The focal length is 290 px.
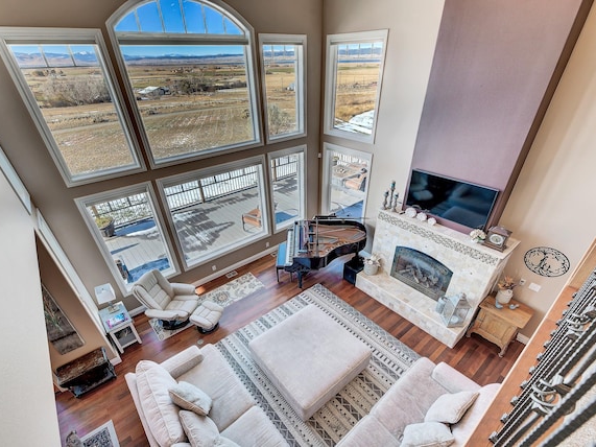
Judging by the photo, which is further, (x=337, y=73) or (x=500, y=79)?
(x=337, y=73)

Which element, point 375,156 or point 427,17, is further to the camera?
point 375,156

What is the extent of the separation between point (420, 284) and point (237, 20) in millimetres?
5711

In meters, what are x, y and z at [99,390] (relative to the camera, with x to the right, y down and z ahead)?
(-2.91, 2.46, 4.41)

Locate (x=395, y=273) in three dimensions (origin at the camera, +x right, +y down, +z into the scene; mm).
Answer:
(1984, 1008, 5757)

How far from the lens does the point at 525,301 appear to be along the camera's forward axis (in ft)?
14.9

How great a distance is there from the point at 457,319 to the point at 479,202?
1.97 metres

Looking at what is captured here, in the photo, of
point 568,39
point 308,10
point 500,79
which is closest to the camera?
point 568,39

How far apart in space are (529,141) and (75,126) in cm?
627

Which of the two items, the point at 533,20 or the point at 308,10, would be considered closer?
the point at 533,20

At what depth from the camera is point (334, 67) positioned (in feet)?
19.6

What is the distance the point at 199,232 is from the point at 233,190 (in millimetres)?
1156

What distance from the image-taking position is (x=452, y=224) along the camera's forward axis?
4742 mm

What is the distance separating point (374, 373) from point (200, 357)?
2.57 metres

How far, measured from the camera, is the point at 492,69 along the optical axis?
368cm

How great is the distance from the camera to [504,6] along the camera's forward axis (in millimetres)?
3390

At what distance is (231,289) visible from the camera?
6114mm

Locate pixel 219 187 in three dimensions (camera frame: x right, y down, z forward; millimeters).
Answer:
(-1599, -743, 6044)

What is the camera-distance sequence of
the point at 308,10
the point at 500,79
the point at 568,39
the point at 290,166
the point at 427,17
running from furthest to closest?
the point at 290,166 → the point at 308,10 → the point at 427,17 → the point at 500,79 → the point at 568,39

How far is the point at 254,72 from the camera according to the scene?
538cm

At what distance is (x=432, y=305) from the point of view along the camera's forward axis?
5.12m

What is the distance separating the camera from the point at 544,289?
4.28m

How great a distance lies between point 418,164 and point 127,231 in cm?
520
